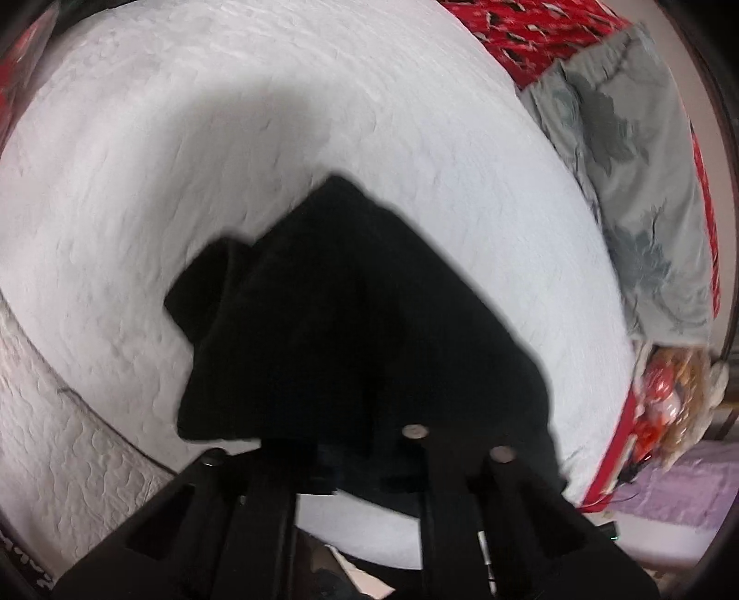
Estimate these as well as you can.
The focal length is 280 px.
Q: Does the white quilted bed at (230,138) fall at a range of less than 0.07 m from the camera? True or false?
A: False
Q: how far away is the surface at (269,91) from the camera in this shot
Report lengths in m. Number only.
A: 0.118
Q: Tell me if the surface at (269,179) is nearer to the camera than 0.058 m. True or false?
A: False
